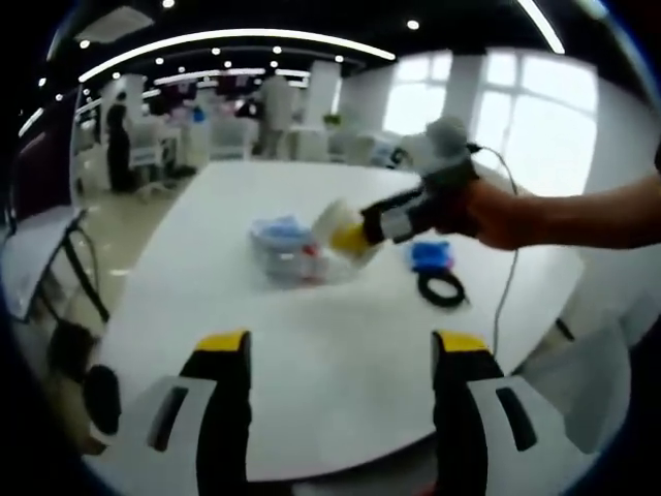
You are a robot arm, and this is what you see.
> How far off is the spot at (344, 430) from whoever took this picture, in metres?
I'd estimate 0.174 metres.
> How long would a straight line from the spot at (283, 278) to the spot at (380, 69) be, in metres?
My estimate is 5.575 metres.
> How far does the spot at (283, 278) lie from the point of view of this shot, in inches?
Somewhere near 14.5 inches.
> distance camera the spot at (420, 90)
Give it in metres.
It's about 3.015 metres away.
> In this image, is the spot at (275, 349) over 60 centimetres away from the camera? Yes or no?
No.
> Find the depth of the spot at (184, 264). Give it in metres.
0.339 metres.
